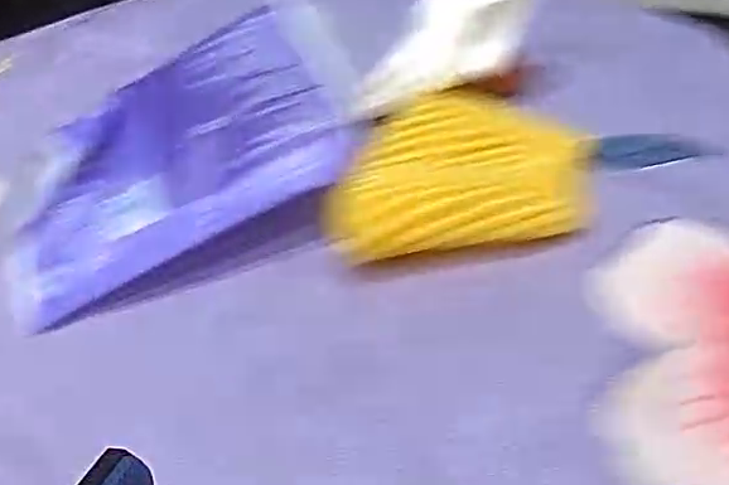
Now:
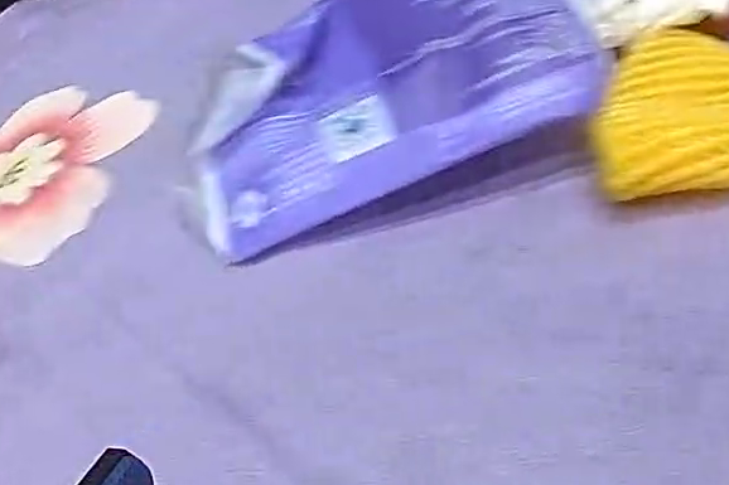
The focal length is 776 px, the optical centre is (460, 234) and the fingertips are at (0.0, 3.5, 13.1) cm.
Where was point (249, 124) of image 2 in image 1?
[52, 207]
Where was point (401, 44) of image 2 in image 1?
[182, 126]
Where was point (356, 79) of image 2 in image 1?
[142, 161]
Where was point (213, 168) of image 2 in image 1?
[21, 247]
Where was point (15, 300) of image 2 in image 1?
out of view
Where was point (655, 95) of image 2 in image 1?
[408, 159]
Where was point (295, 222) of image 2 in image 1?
[85, 294]
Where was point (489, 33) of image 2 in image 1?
[254, 111]
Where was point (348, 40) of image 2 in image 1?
[140, 125]
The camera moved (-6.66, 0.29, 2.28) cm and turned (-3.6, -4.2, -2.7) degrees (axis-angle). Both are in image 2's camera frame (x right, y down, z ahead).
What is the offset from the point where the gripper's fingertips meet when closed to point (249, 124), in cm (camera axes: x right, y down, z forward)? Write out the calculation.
Match in image 1: (52, 207)
Lens distortion: too large to triangulate
Depth ~ 27.2 cm
Right of the camera ~ -7.6 cm
Down from the camera ~ -4.0 cm
From the fingertips = (right, down, depth) - fingertips = (-7.6, -4.0, 27.2) - (0.0, 3.5, 13.1) = (-7.6, -7.5, 14.1) cm
Would the fingertips close on that exact spot? no
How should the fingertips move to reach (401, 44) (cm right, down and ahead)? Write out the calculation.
Match in image 1: (182, 126)
Lens distortion: too large to triangulate
Depth ~ 27.4 cm
Right of the camera ~ -2.1 cm
Down from the camera ~ -6.9 cm
From the fingertips = (right, down, depth) - fingertips = (-2.1, -6.9, 27.4) - (0.0, 3.5, 13.1) = (-2.1, -10.4, 14.3) cm
Would the fingertips close on that exact spot? no
